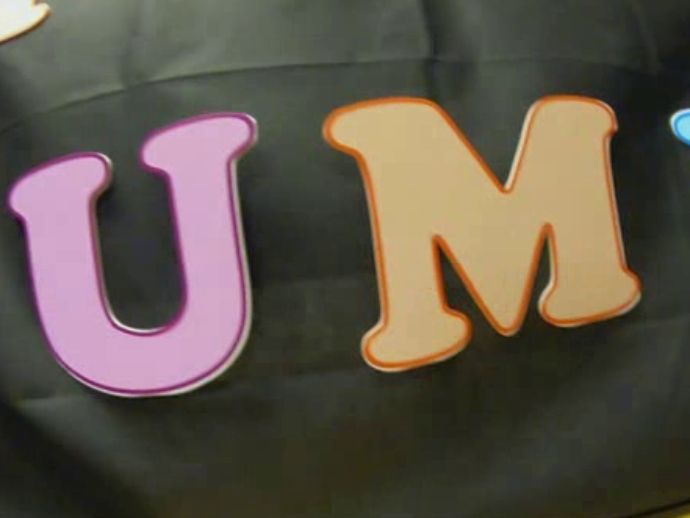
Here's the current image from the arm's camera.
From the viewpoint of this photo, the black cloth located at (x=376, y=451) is 0.356 meters away.
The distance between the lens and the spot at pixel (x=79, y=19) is 0.336 meters.
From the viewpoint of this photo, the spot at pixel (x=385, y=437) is 0.354 meters away.
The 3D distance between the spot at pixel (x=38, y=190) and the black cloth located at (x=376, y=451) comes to 0.350 meters.
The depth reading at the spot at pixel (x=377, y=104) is 0.331 meters.
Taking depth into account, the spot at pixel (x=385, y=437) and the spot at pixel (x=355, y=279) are 0.138 meters apart.
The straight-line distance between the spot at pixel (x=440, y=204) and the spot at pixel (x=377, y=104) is 0.091 meters.
